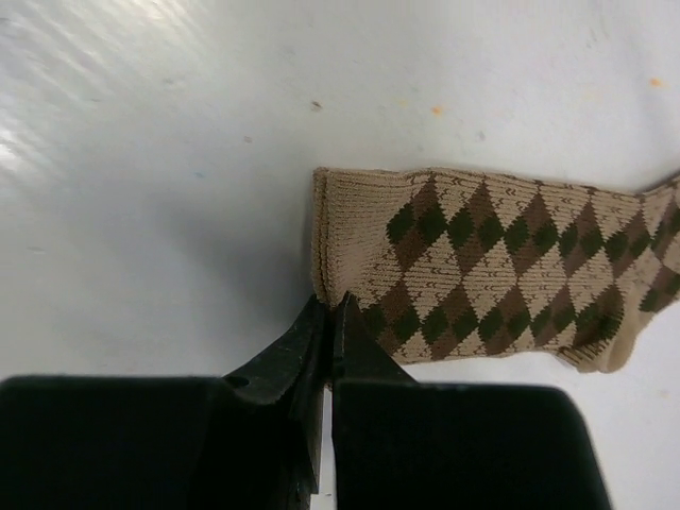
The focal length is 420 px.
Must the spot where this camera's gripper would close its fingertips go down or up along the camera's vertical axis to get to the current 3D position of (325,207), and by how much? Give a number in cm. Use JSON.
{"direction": "up", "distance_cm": 3.3}

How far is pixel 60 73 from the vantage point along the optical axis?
9.9cm

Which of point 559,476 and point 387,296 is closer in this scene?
point 559,476

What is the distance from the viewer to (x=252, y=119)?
0.12m

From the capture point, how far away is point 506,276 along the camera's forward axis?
0.587ft

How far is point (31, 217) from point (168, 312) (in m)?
0.04

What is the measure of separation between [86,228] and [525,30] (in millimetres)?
152

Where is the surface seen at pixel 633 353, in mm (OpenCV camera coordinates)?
(170, 60, 247)

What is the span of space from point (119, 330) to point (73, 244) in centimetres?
2.9

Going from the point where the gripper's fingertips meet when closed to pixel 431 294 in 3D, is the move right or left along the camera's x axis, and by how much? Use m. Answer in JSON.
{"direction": "right", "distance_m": 0.038}

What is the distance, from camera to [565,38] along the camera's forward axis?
150 millimetres

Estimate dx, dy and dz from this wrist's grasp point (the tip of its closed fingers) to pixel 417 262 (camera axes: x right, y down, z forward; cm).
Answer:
(3.1, -1.5, 1.0)

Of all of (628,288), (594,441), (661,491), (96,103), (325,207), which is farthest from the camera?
(661,491)

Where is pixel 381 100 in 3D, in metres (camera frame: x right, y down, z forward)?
(0.010, -0.048, 0.132)

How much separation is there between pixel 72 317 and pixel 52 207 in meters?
0.03

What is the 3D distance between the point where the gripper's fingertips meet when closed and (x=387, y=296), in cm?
2.3

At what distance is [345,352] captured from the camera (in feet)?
0.30

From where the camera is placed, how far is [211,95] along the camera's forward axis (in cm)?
11.3

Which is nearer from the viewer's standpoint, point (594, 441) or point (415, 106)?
point (415, 106)

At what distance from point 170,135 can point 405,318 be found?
0.347 feet

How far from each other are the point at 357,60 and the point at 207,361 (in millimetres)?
108

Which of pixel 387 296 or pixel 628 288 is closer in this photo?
pixel 387 296

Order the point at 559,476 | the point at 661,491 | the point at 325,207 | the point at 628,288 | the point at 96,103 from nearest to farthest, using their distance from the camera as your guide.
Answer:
1. the point at 559,476
2. the point at 96,103
3. the point at 325,207
4. the point at 628,288
5. the point at 661,491

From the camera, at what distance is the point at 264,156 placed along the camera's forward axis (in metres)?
0.12

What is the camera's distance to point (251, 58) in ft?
0.37

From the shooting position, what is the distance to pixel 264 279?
0.453ft

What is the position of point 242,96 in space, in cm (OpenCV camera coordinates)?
(-2.9, -4.4, 11.6)
